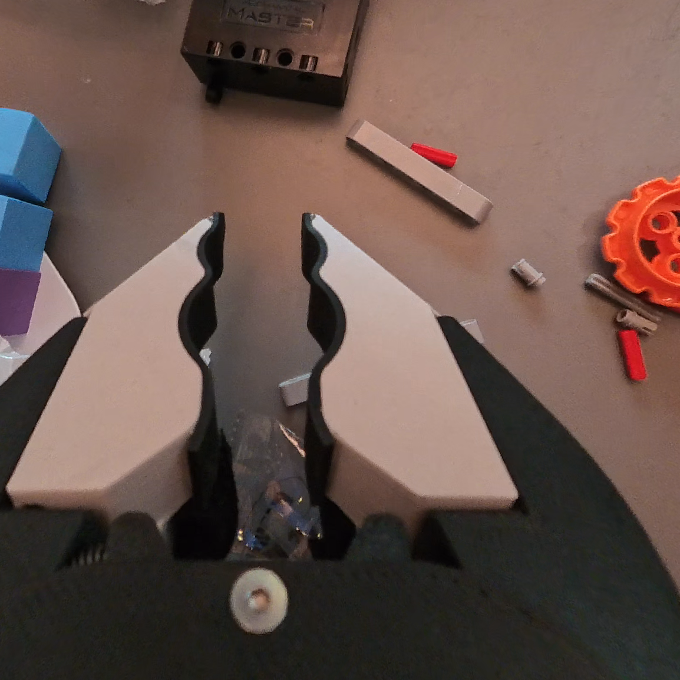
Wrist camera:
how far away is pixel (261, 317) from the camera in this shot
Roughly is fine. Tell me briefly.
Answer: Roughly 0.17 meters.
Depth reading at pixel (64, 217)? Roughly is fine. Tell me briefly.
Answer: 0.17 meters.
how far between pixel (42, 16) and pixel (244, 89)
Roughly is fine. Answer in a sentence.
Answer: That's roughly 0.10 meters.
